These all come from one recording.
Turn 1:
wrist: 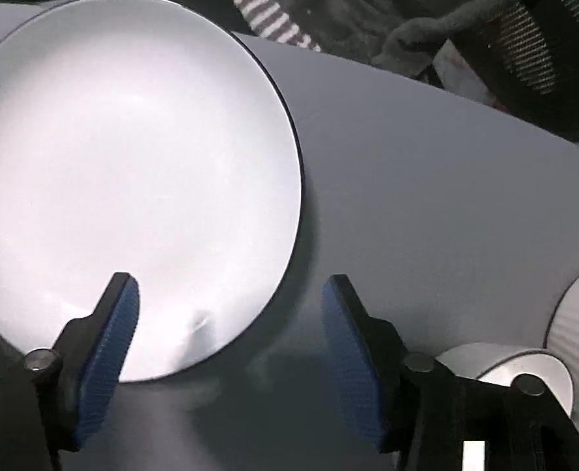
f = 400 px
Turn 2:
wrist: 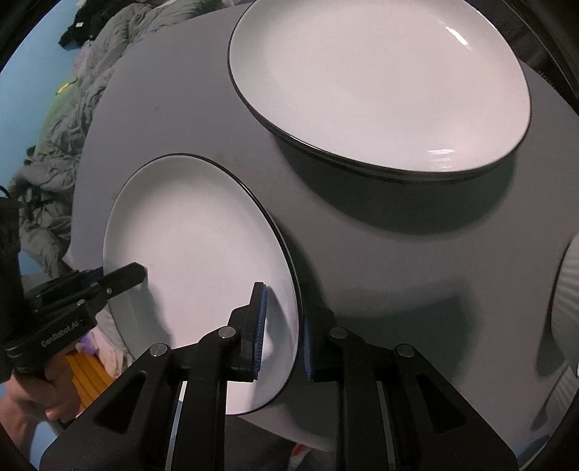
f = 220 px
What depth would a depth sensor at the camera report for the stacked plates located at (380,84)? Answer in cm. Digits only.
9.4
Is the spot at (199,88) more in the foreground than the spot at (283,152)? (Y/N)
N
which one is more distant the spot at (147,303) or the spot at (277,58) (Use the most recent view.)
spot at (147,303)
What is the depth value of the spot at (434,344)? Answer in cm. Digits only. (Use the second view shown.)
9.7
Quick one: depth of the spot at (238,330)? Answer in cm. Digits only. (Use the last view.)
7.8
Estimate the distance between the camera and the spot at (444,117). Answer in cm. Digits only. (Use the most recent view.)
8.2
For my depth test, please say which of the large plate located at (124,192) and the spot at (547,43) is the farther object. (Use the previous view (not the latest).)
spot at (547,43)
